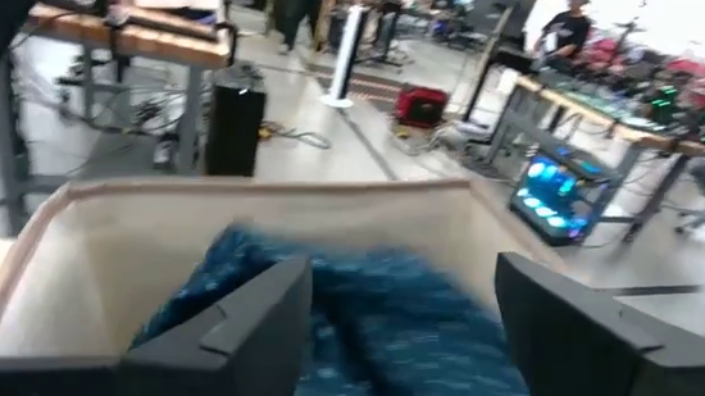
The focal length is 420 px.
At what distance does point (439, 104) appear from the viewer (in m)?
3.556

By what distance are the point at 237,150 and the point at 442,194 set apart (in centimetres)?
187.5

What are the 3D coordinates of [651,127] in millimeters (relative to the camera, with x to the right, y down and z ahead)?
(1979, -466, 2660)

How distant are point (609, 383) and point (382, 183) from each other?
0.782ft

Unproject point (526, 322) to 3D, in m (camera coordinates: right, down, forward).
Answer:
(0.038, 0.027, 0.088)

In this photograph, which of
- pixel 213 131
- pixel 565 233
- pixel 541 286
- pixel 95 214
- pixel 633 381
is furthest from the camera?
pixel 565 233

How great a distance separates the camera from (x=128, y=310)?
279 mm

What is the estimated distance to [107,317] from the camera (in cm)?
26.6

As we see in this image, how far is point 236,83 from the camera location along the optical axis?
196.1 cm

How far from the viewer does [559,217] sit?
274.8cm

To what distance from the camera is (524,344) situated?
89 mm

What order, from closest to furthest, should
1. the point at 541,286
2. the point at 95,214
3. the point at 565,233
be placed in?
the point at 541,286
the point at 95,214
the point at 565,233

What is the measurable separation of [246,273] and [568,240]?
290.4 cm

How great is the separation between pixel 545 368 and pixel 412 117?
3581mm

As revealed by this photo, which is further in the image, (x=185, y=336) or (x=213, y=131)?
(x=213, y=131)

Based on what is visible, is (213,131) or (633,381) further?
(213,131)

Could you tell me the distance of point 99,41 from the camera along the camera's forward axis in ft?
4.399

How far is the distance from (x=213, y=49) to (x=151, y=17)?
29.9cm

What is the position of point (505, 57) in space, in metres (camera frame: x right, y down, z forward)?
(1.229, -1.130, 3.295)

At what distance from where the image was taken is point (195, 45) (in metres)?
1.463

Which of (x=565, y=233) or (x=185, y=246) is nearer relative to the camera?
(x=185, y=246)

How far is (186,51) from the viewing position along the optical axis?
4.692 feet

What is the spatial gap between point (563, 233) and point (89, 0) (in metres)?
2.738
